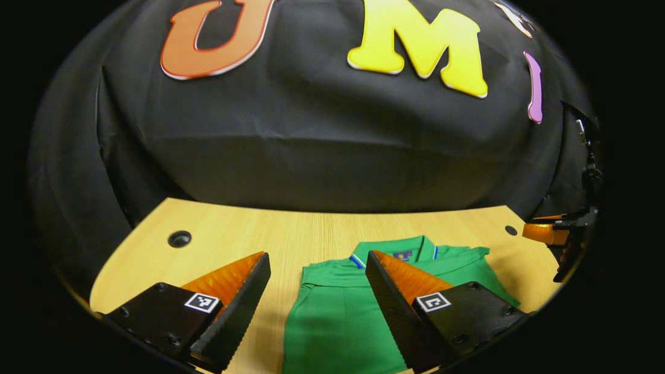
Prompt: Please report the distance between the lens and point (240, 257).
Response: Approx. 0.282 metres.

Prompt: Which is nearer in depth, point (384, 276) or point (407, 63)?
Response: Point (384, 276).

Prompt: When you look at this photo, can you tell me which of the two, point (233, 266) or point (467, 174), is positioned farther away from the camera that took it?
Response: Point (467, 174).

